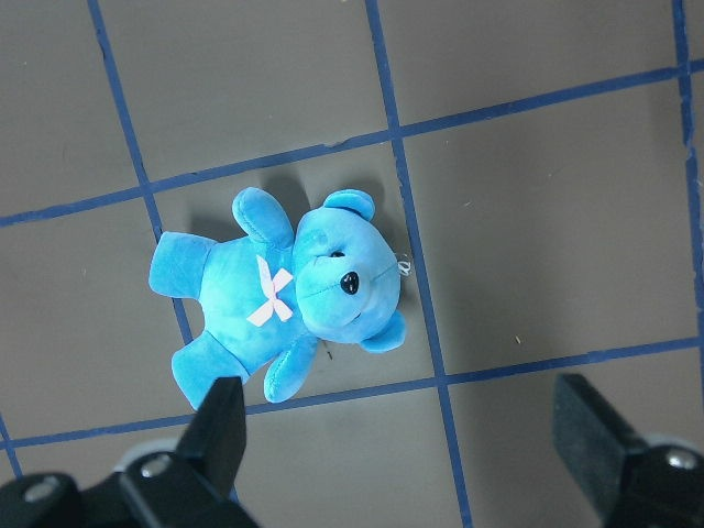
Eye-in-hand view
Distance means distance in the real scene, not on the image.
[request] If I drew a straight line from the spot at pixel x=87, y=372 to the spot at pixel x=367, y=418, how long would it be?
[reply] about 28.5 centimetres
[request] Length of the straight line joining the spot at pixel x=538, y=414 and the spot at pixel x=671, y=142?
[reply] about 26.4 centimetres
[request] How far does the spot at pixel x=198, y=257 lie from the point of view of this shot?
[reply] about 43.0 centimetres
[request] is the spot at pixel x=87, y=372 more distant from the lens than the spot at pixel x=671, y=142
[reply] yes
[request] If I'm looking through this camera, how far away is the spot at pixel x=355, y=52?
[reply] about 43.8 centimetres
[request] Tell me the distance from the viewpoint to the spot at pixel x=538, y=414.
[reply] about 47.1 centimetres
